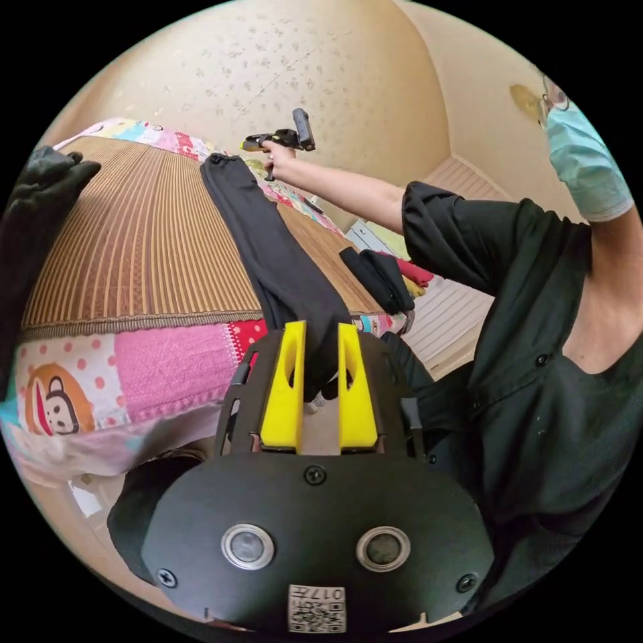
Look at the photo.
For this photo, is the quilt at (161, 368) or the surface at (204, 314) closer to the camera?
The quilt at (161, 368)
Given the surface at (441, 321) and the surface at (187, 372), return the one closer to the camera.
The surface at (187, 372)
The surface at (182, 315) from the quilt at (161, 368), distance?
58 millimeters
what depth is the surface at (454, 327) at
2283 millimeters
Need the farther of the surface at (372, 263) and the surface at (477, 311) from the camera.
The surface at (477, 311)
What distance separates the surface at (182, 315) from the camera?
152 millimeters
Give me the direct distance from the surface at (454, 327) to the surface at (477, 311).
401 millimeters
Distance of the surface at (204, 314) relative to the surface at (372, 263)?
772 millimeters
